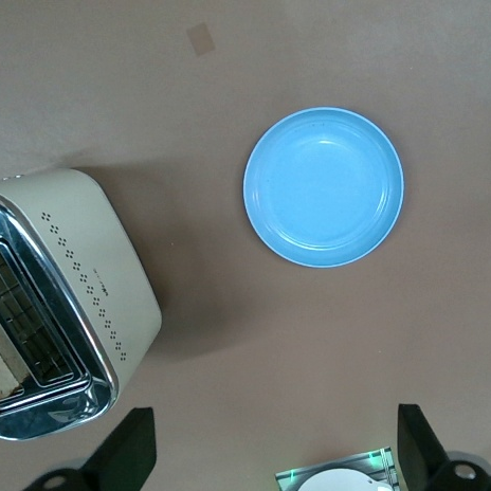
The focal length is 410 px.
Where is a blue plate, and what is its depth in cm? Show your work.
Position in the image: (324, 171)
Endpoints: (288, 258), (359, 115)
Span in the image = √((359 − 288)² + (258 − 115)²) = 160 px
Actual span ≈ 19.8 cm
Depth = focal length × actual span ÷ span in the image = 410 × 19.8 ÷ 160 = 50.7 cm
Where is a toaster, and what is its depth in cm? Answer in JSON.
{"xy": [62, 312], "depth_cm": 37.3}
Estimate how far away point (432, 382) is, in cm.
63.3
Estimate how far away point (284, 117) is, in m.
0.499
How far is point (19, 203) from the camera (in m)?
0.356
